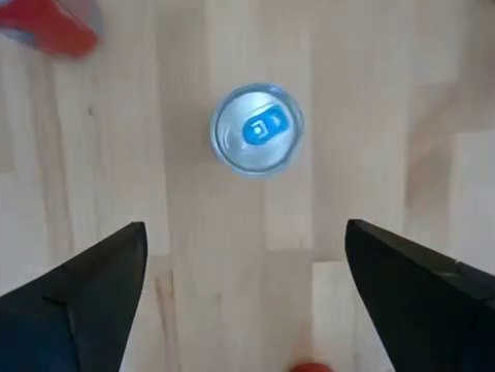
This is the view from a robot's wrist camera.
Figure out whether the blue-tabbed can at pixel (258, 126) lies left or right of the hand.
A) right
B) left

A

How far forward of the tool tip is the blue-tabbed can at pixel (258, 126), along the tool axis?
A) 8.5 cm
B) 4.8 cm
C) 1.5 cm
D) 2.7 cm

A

